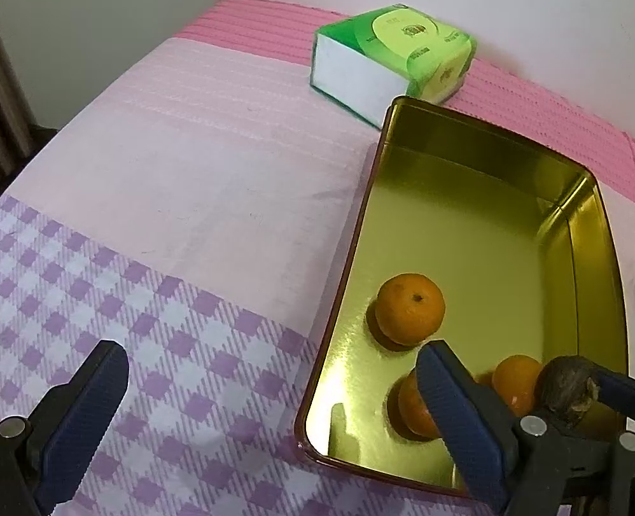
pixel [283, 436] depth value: 18cm
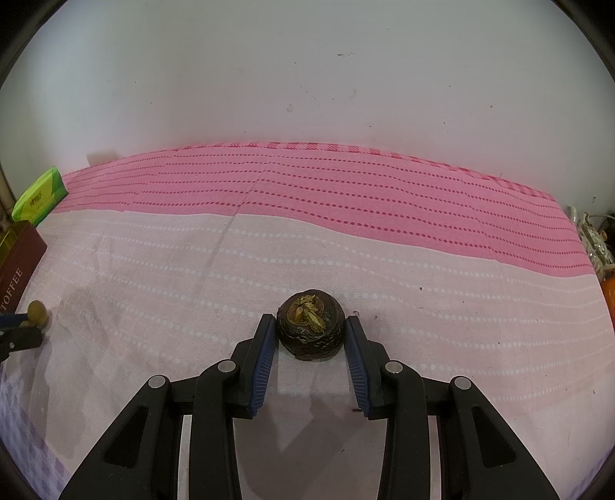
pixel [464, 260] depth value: 16cm
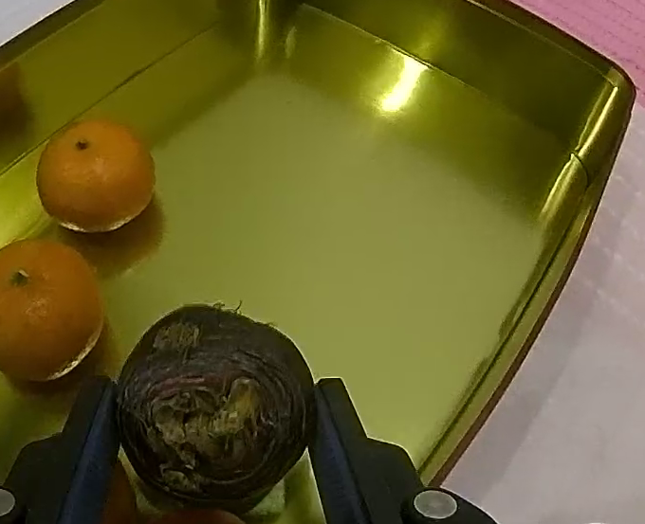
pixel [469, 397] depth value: 16cm
